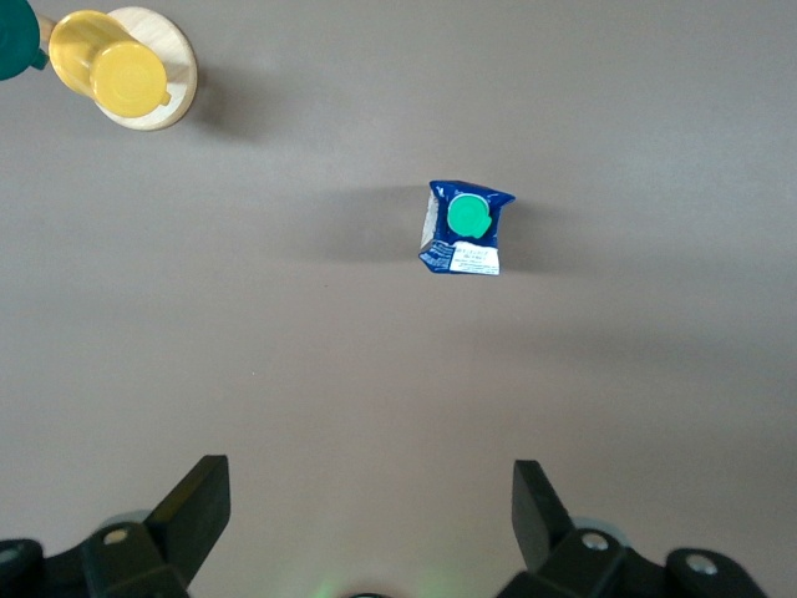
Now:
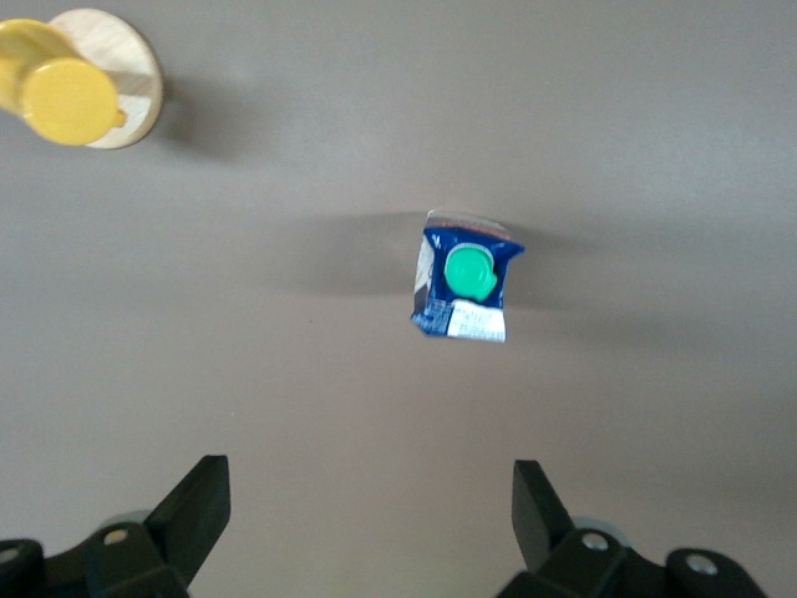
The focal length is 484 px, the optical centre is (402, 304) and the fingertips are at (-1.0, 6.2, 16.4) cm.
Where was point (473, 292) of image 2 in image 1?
[472, 232]
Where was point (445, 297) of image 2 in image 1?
[448, 239]
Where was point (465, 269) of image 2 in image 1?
[464, 214]
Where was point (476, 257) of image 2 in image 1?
[474, 203]
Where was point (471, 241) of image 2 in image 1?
[470, 192]
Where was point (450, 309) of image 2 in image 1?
[452, 248]
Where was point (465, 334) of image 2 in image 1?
[465, 269]
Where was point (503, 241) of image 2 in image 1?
[497, 192]
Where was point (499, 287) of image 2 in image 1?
[494, 228]
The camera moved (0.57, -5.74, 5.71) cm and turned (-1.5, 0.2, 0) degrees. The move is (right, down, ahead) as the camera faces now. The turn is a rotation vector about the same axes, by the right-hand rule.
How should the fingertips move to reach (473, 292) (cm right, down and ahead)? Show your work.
Match in image 1: (472, 232)
Lens distortion: small
With the camera's turn undone = (472, 232) rotated by (1.5, -0.2, 0) degrees = (471, 219)
Disparity in y = 219 - 292 = -73 px
Pixels from centre = 219 - 304 = -85 px
Depth = (focal length · move down - pixels from centre · move ahead) / disparity = (484 · (-5.74) - (-85) · 5.71) / (-73) = (-2778.16 - (-485.35)) / (-73) = -2292.81 / (-73) = 31.4 cm
Right of the camera = (x - centre x) · depth / focal length = (473 - 402) · 31.4 / 484 = 4.6 cm
Down from the camera = (y - centre y) · depth / focal length = (292 - 304) · 31.4 / 484 = -0.8 cm
From the fingertips = (right, down, depth) - fingertips = (4.6, -0.8, 31.4) - (-1.0, 6.2, 16.4) = (5.6, -7.0, 15.0) cm
Would closing now pinch that exact spot? no
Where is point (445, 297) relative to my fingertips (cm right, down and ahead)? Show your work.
Match in image 1: (448, 239)
Lens distortion: small
With the camera's turn undone = (448, 239) rotated by (1.5, -0.2, 0) degrees = (446, 226)
Disparity in y = 226 - 297 = -71 px
Pixels from centre = 226 - 304 = -78 px
Depth = (focal length · move down - pixels from centre · move ahead) / disparity = (484 · (-5.74) - (-78) · 5.71) / (-71) = (-2778.16 - (-445.38)) / (-71) = -2332.78 / (-71) = 32.9 cm
Right of the camera = (x - centre x) · depth / focal length = (445 - 402) · 32.9 / 484 = 2.9 cm
Down from the camera = (y - centre y) · depth / focal length = (297 - 304) · 32.9 / 484 = -0.5 cm
From the fingertips = (right, down, depth) - fingertips = (2.9, -0.5, 32.9) - (-1.0, 6.2, 16.4) = (3.9, -6.7, 16.5) cm
Would closing now pinch that exact spot? no
